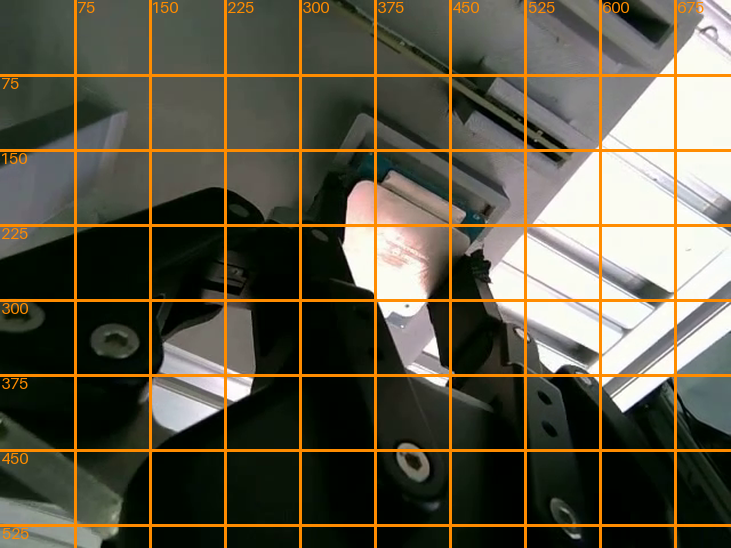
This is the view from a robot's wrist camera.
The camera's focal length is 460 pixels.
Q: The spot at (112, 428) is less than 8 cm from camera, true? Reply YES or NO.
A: YES.
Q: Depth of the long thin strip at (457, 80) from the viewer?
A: 12.3 cm.
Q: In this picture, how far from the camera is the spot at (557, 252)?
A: 18.0 cm.
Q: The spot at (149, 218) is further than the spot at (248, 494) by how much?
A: 3.4 cm.
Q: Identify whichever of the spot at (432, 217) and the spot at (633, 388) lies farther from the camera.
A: The spot at (633, 388).
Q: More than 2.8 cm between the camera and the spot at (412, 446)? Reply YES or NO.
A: YES.
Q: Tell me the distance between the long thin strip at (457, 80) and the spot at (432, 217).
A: 4.0 cm.
